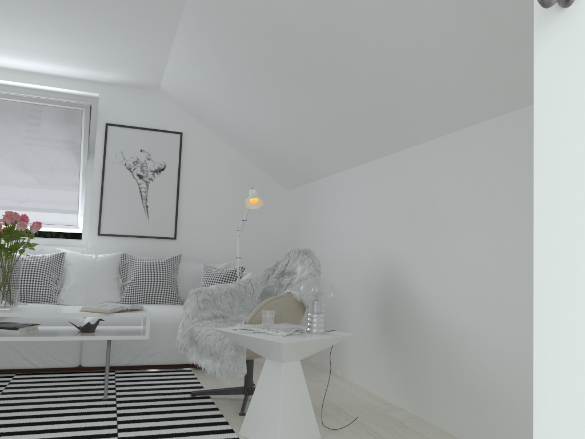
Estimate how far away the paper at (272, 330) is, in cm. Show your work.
Opposite edges: (236, 330), (302, 331)
True size: about 33.1 cm
Apparent size = sqrt((302 - 236)^2 + (331 - 330)^2) = 66 px
Focal length: about 510 px
Depth = focal length * true size / apparent size = 510 * 33.1 / 66 = 255.8 cm
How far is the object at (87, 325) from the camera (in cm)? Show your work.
Opposite edges: (71, 324), (103, 319)
True size: about 20.8 cm
Apparent size = sqrt((103 - 71)^2 + (324 - 319)^2) = 32 px
Depth = focal length * true size / apparent size = 510 * 20.8 / 32 = 331.5 cm
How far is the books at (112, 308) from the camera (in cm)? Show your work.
Opposite edges: (81, 308), (143, 307)
True size: about 39.9 cm
Apparent size = sqrt((143 - 81)^2 + (308 - 307)^2) = 62 px
Depth = focal length * true size / apparent size = 510 * 39.9 / 62 = 328.2 cm
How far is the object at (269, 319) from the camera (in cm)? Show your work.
Opposite edges: (268, 309), (268, 328)
True size: about 9.3 cm
Apparent size = 328 - 309 = 19 px
Depth = focal length * true size / apparent size = 510 * 9.3 / 19 = 249.6 cm
